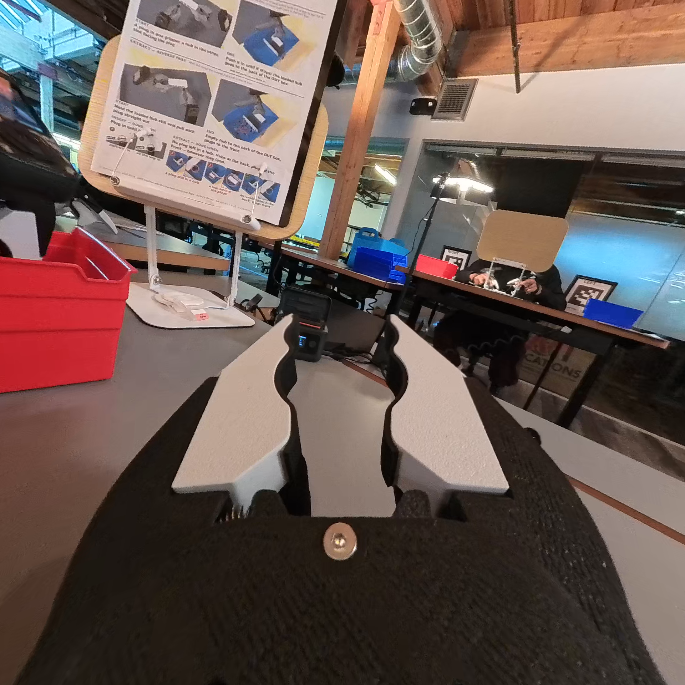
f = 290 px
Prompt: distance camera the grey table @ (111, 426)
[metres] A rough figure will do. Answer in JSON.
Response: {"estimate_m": 0.21}

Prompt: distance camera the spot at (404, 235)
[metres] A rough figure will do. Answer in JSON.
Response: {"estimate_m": 3.96}

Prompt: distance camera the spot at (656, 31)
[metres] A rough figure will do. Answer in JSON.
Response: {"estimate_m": 2.42}

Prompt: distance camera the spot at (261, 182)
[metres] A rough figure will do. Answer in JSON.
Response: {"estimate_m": 0.44}

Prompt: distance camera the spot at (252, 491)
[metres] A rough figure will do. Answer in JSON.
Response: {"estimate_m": 0.07}

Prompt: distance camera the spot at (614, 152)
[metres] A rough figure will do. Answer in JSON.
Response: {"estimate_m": 2.73}

